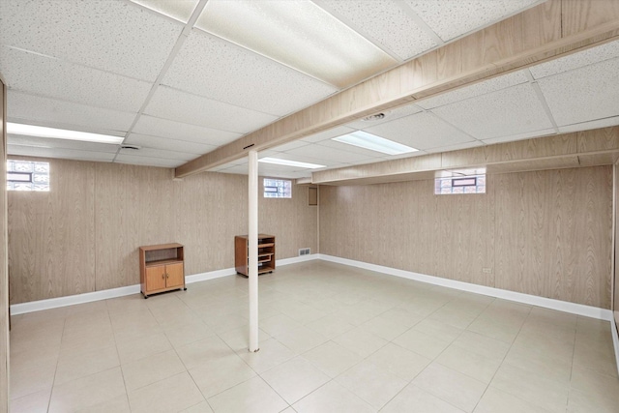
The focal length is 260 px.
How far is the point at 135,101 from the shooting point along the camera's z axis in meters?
1.94

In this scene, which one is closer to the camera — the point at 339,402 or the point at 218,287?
the point at 339,402

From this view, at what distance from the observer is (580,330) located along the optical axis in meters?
3.42

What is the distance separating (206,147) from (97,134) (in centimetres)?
114

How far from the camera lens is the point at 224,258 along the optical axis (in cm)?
604

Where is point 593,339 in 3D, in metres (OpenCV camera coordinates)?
(3.48, 1.64, 3.18)

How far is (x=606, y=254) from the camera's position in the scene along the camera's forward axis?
3732mm

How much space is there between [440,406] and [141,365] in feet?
9.36

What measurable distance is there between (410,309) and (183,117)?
161 inches

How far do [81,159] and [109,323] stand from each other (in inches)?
105

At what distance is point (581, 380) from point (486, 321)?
4.12 feet

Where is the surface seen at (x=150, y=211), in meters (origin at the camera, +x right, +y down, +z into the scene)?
(-3.11, 0.09, 5.06)

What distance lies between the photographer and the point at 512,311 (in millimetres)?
4027

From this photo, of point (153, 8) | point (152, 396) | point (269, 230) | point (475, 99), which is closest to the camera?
point (153, 8)

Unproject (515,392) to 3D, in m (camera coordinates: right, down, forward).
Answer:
(1.83, 1.65, 2.29)

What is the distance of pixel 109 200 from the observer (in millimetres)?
4645

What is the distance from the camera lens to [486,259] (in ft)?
15.8

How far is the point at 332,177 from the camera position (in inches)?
220

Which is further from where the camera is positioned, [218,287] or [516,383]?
[218,287]

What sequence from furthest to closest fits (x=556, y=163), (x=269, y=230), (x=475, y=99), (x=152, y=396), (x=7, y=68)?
1. (x=269, y=230)
2. (x=556, y=163)
3. (x=152, y=396)
4. (x=475, y=99)
5. (x=7, y=68)

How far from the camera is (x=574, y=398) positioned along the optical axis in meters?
2.21

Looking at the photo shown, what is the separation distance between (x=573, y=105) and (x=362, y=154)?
2.25m

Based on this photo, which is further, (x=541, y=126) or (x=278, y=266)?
(x=278, y=266)
